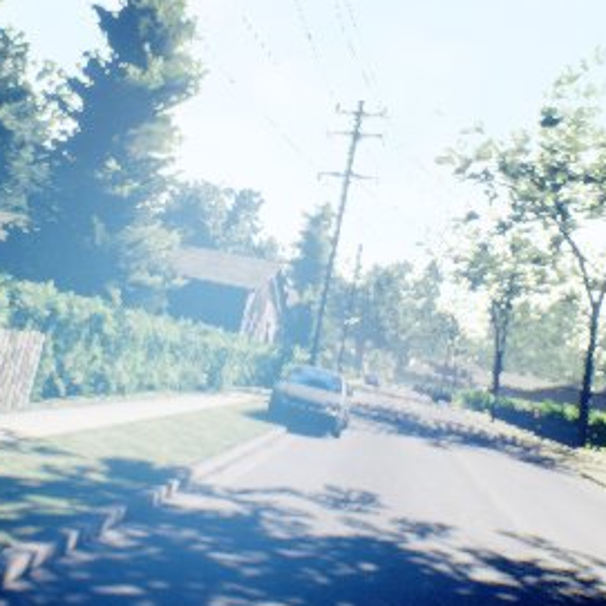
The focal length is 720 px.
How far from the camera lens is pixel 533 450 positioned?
107ft

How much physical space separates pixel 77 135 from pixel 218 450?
922 inches

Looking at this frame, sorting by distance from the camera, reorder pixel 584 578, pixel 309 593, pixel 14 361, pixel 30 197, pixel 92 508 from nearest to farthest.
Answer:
1. pixel 309 593
2. pixel 92 508
3. pixel 584 578
4. pixel 14 361
5. pixel 30 197

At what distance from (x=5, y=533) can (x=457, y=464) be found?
15.4 meters

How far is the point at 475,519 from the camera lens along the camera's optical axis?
11305 millimetres

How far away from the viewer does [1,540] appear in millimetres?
5270

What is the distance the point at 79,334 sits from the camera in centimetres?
1440

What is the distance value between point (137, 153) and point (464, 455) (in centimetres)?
2085

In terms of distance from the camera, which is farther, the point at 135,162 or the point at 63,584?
the point at 135,162

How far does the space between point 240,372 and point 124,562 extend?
25.5 metres

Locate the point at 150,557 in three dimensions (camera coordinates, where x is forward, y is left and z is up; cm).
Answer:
(608, 127, -202)

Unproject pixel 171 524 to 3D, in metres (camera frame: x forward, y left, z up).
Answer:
(7.24, 1.32, -2.09)

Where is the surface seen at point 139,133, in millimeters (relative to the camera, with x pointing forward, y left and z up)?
(32793, 7866, 8200)

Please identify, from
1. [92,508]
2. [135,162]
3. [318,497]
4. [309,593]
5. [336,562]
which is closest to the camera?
[309,593]

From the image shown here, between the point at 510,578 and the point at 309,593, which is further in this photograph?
the point at 510,578

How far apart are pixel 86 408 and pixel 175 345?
7.88 metres

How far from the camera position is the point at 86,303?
14092 millimetres

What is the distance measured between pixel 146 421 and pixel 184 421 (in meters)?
1.37

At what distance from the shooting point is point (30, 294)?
12.0 m

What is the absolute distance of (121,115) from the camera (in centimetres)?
3324

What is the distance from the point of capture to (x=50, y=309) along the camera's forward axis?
43.1ft

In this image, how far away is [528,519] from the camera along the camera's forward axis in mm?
12681

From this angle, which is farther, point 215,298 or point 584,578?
point 215,298
